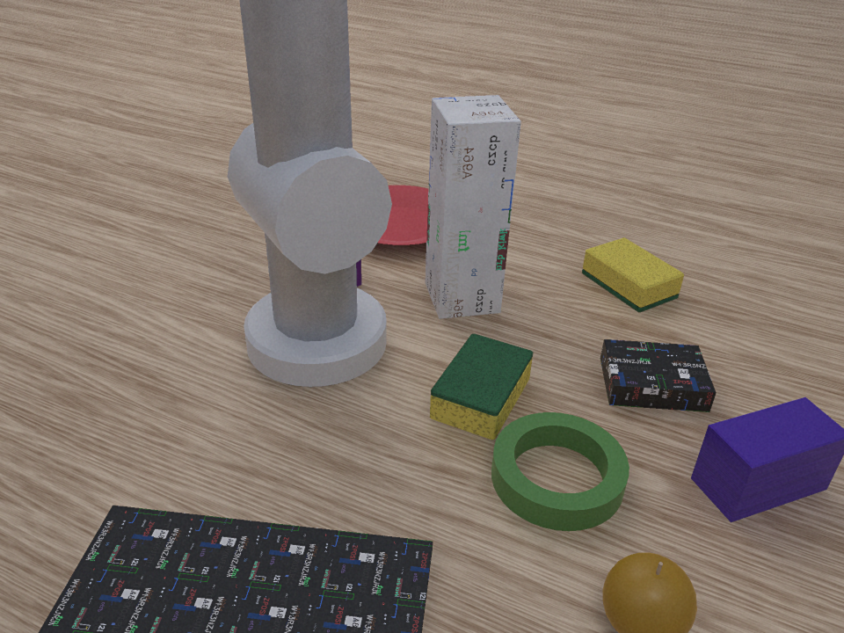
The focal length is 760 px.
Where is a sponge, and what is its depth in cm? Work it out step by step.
Pixel: (632, 274)
Opposite edges: (589, 249), (672, 299)
Span in the image = sqrt((672 - 589)**2 + (299 - 249)**2) = 97 px
Actual span ~ 10.8 cm
Depth = focal length * actual span / span in the image = 760 * 10.8 / 97 = 84.6 cm
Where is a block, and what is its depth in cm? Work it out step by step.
Pixel: (768, 458)
Opposite edges: (753, 412), (784, 503)
Span in the image = sqrt((784 - 753)**2 + (503 - 412)**2) = 96 px
Actual span ~ 7.8 cm
Depth = focal length * actual span / span in the image = 760 * 7.8 / 96 = 61.8 cm
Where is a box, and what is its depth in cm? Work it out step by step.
Pixel: (469, 203)
Opposite edges: (468, 316), (476, 96)
Span in the image = sqrt((476 - 468)**2 + (316 - 96)**2) = 220 px
Actual span ~ 22.8 cm
Depth = focal length * actual span / span in the image = 760 * 22.8 / 220 = 78.8 cm
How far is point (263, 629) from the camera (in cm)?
49.9
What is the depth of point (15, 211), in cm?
98.6
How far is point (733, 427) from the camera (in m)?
0.593
